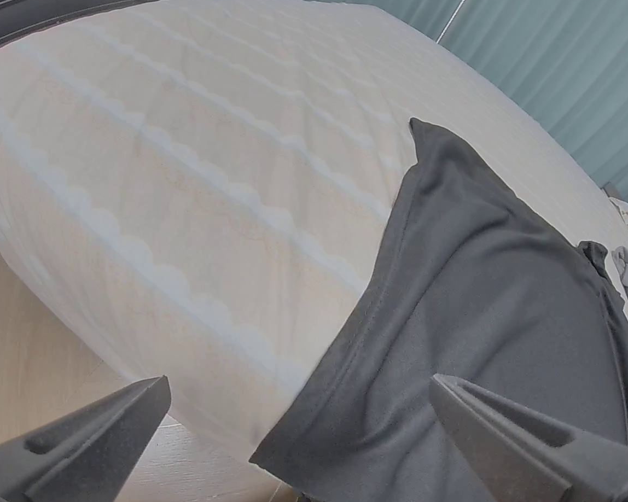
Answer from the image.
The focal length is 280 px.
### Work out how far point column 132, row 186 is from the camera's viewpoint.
0.161 metres

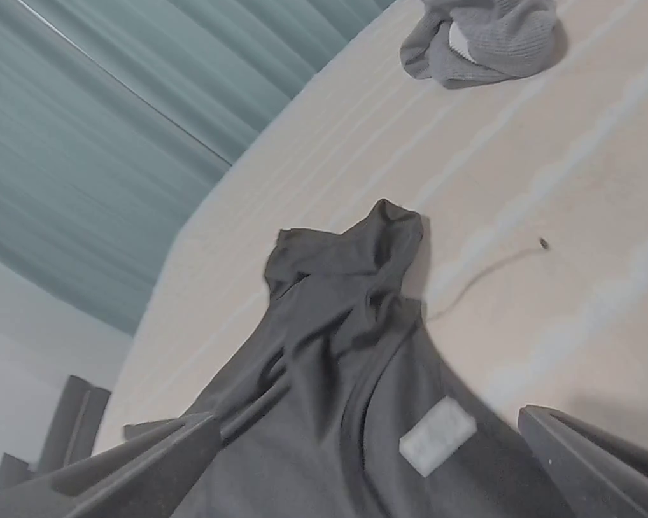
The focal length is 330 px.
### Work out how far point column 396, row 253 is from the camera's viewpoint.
0.208 metres

